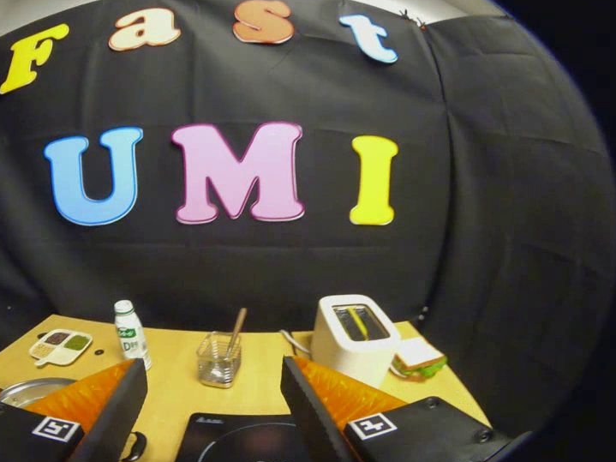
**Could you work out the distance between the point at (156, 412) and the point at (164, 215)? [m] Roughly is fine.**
About 0.60 meters.

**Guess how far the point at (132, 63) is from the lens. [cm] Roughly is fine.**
I'd estimate 58 centimeters.

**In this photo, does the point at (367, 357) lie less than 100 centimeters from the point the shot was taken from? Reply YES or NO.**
YES

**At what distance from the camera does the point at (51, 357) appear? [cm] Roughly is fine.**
I'd say 38 centimeters.

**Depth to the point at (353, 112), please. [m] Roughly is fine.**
I'd estimate 0.83 meters.

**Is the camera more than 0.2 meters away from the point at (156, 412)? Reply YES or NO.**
YES

